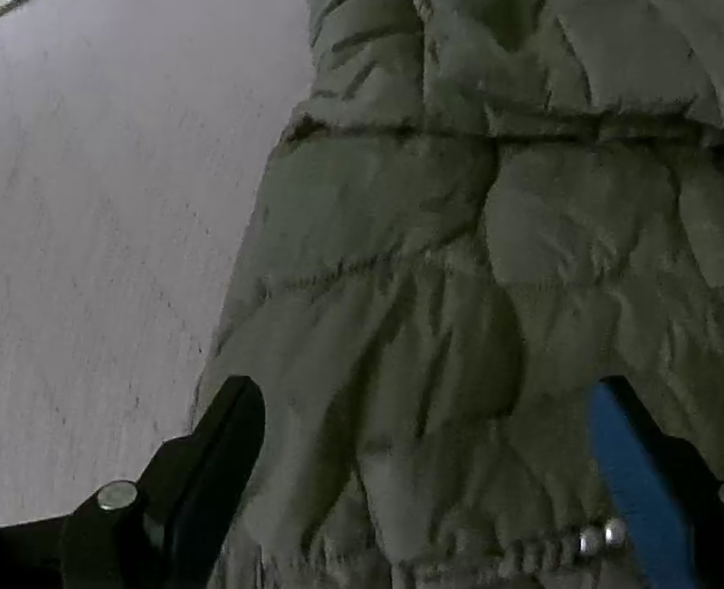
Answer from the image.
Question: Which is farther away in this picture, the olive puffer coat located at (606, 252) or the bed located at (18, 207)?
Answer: bed

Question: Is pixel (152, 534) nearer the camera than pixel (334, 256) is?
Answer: yes

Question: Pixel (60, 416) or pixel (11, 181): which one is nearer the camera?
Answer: pixel (60, 416)

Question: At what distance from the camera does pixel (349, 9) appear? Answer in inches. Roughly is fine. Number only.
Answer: 10

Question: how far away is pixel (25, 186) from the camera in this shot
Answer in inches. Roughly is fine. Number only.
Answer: 11

